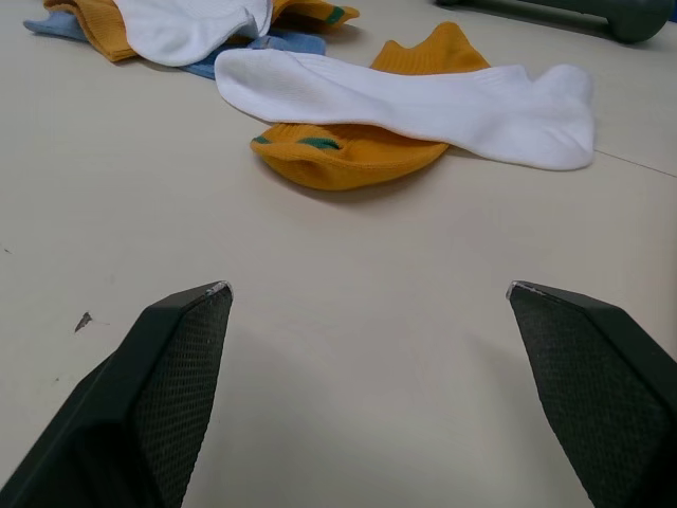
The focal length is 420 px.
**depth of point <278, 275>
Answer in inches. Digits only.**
5.6

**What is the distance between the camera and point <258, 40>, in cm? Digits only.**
26.4

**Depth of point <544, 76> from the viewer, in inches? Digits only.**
9.9

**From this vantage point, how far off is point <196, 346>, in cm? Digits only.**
7.8

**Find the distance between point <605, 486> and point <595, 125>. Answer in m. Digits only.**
0.251

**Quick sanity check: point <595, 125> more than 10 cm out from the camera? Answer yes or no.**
Yes

